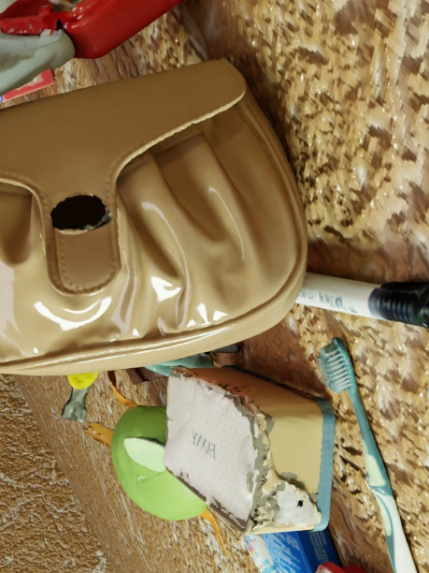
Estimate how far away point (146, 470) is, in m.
0.81
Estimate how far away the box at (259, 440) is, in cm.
59.5
